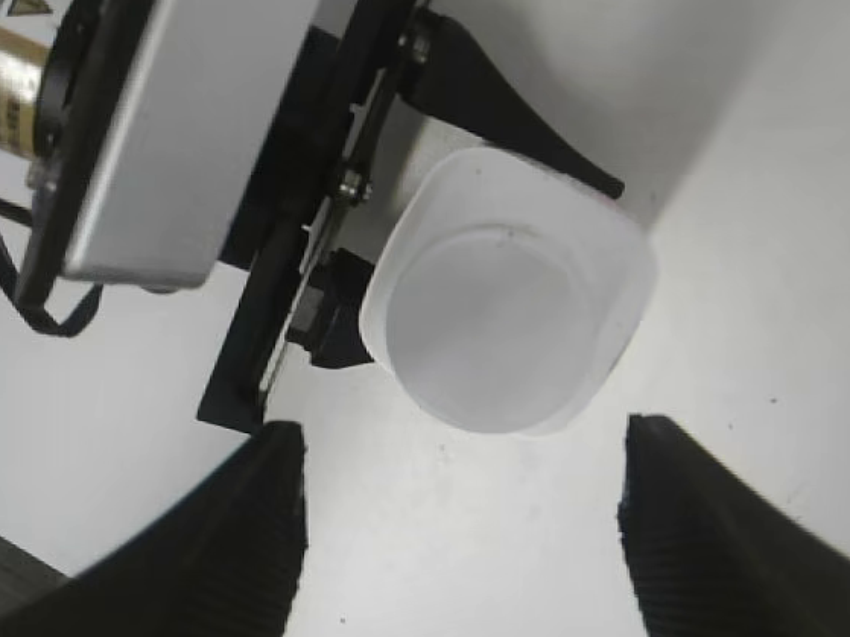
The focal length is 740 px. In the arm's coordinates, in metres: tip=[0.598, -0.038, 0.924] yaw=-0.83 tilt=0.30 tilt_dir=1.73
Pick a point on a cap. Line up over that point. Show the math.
Cap: pixel (485, 323)
Spot straight below the gripper: (486, 435)
Offset right in the picture: about -0.001 m
Offset up in the picture: about 0.021 m
Picture right, in the arm's axes = (cos(yaw), sin(yaw)) = (cos(-0.83), sin(-0.83)) = (0.675, -0.738)
Picture up, in the arm's axes = (-sin(yaw), cos(yaw)) = (0.738, 0.675)
Move = offset right * picture right + offset up * picture up = -0.001 * (0.675, -0.738) + 0.021 * (0.738, 0.675) = (0.015, 0.015) m
Goal = tip + move = (0.598, -0.038) + (0.015, 0.015) = (0.613, -0.023) m
Length of the move = sqrt(0.015^2 + 0.015^2) = 0.021 m
Lined up to begin with (within 0.02 m)? 0.021 >= 0.02, so no
